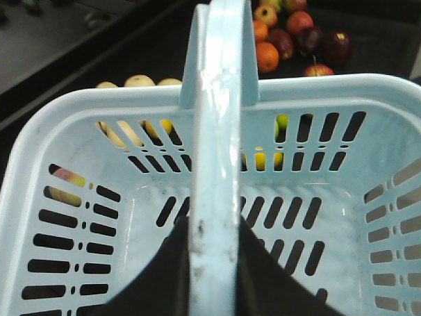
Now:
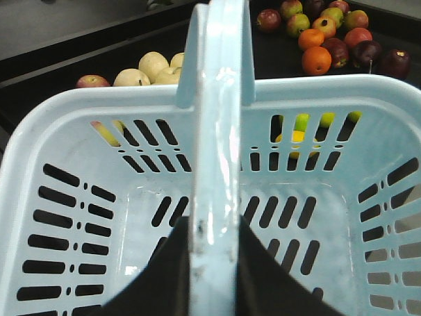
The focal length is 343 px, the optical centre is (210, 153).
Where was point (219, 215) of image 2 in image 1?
moved
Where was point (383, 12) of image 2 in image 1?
out of view
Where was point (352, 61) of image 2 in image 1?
[298, 50]
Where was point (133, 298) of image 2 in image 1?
on the gripper
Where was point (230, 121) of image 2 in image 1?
moved
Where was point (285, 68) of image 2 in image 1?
hidden
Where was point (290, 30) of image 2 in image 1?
hidden
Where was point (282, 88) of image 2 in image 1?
moved
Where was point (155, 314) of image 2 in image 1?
on the gripper
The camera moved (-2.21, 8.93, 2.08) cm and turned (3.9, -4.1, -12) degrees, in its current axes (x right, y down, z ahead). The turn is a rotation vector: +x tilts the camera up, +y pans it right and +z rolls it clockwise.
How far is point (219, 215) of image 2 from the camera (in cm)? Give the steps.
Same point in image 1: it moved, so can't triangulate
Depth by eye ≈ 9.6 cm
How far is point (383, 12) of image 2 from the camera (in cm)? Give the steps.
Same point in image 1: out of view, so can't triangulate
Depth by eye ≈ 118.1 cm
